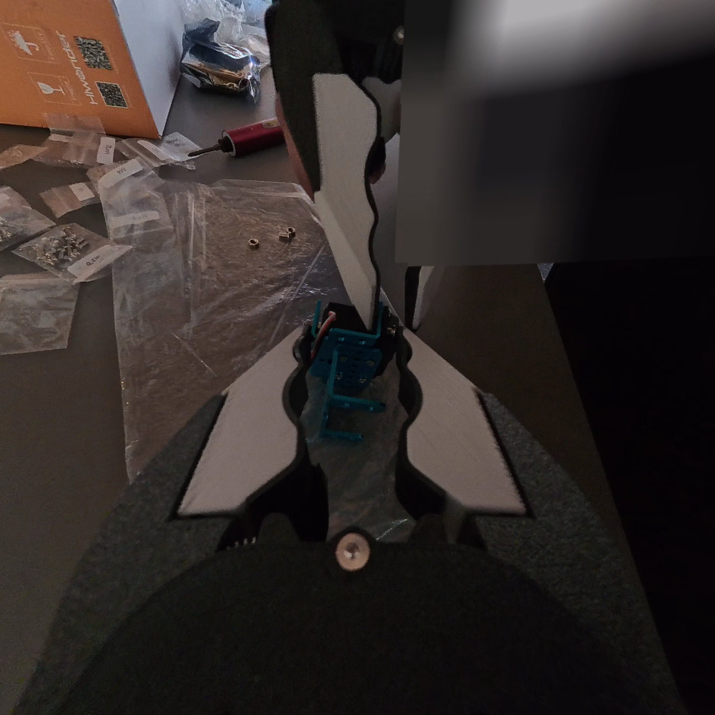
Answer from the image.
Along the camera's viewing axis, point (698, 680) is 0.14 m out.
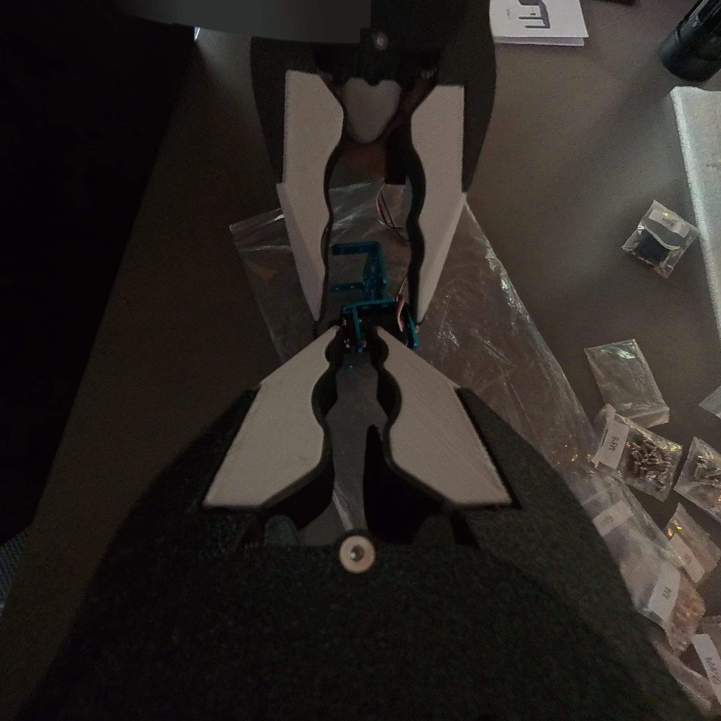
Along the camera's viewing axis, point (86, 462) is 0.18 m out.
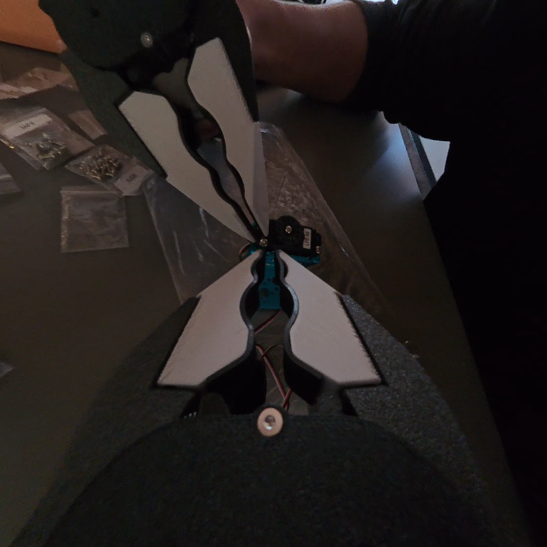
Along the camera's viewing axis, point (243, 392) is 0.16 m out.
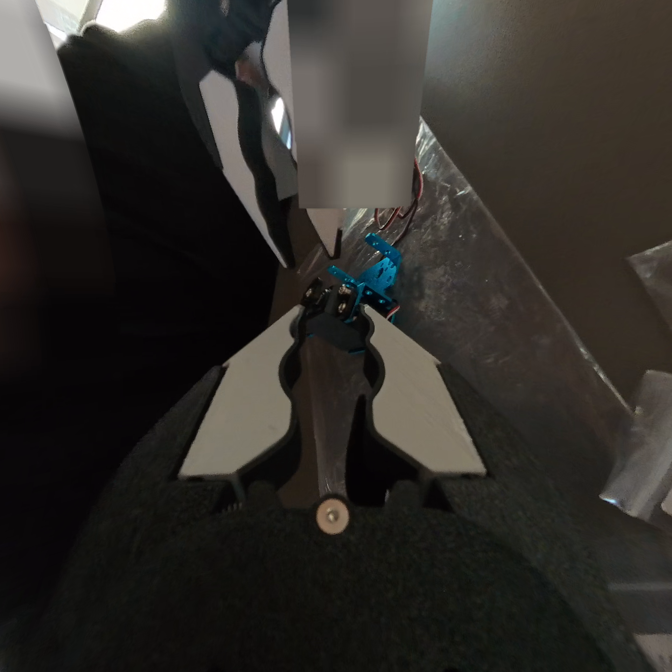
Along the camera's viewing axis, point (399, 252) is 0.18 m out.
